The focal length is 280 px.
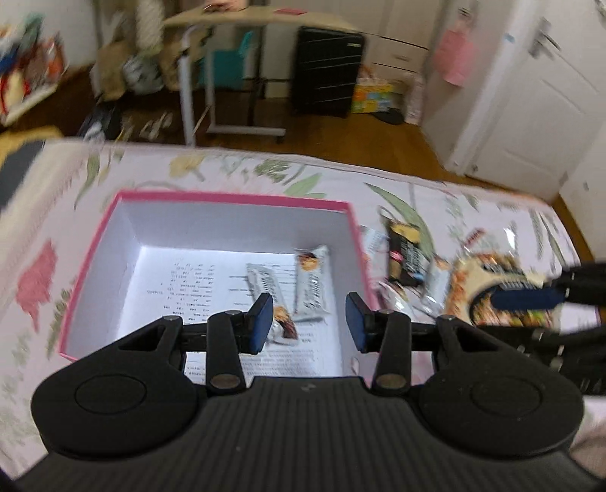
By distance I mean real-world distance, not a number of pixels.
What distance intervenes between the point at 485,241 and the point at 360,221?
25.6 centimetres

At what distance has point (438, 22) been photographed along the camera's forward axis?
48.81 inches

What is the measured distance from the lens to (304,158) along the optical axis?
55.2 centimetres

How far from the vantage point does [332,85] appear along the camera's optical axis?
4.557 feet

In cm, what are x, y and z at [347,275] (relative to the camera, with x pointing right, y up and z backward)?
(4.7, -4.7, -31.5)

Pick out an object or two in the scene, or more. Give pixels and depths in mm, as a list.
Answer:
- square pink cardboard box (242, 199): 313 mm

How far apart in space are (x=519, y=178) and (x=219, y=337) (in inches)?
73.27

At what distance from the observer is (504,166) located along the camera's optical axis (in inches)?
50.92

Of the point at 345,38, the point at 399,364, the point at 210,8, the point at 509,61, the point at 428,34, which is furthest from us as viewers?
the point at 428,34

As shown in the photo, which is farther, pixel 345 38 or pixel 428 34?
pixel 428 34

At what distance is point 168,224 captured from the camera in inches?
13.00

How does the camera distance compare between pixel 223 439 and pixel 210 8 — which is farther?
pixel 210 8

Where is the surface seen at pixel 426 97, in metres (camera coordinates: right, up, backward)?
(0.759, 0.860, -1.531)

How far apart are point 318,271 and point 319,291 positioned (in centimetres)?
2.8

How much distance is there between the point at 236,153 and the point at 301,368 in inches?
16.24

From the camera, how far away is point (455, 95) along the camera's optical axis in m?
1.233

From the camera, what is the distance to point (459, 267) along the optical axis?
37.7 centimetres

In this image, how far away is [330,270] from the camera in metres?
0.368
